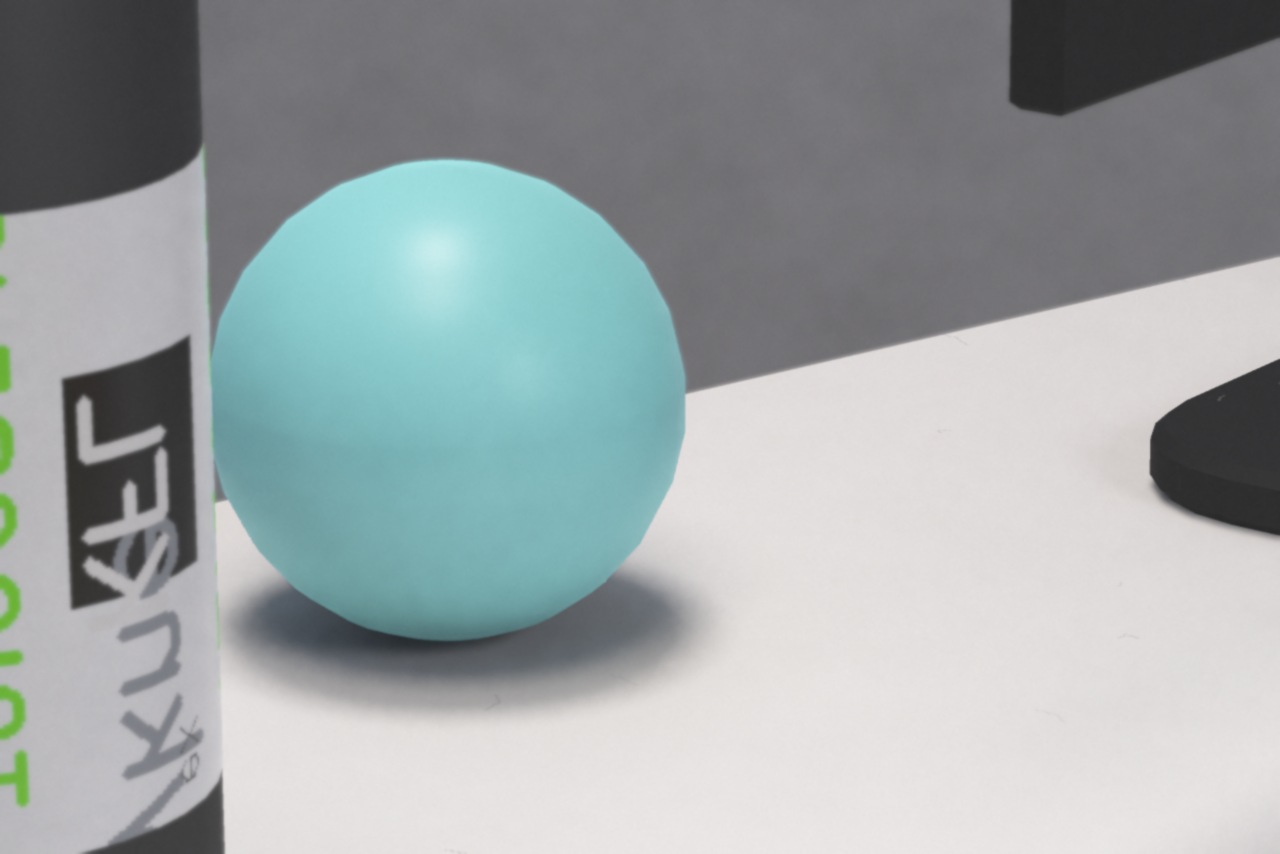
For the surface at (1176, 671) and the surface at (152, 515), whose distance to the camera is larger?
the surface at (1176, 671)
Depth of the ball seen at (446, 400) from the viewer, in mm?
743 millimeters
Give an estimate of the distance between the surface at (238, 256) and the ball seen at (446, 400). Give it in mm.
2521 millimeters
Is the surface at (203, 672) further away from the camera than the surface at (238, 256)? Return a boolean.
false
